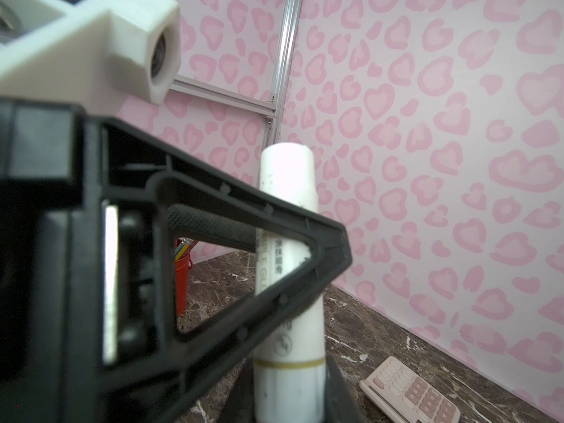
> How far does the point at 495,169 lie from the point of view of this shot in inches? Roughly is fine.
about 18 inches
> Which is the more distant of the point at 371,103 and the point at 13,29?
the point at 371,103
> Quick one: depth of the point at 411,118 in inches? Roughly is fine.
about 21 inches
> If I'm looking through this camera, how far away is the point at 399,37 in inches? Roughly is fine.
about 22 inches
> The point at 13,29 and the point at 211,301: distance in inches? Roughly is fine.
about 20 inches
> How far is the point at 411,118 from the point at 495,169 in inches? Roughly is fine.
about 7 inches
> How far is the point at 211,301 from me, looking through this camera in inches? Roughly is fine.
about 20 inches
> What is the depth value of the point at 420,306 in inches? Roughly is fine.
about 22 inches
